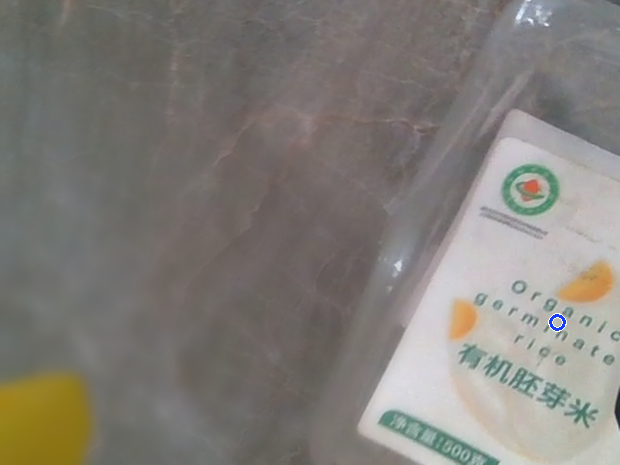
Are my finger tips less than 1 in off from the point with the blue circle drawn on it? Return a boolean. False
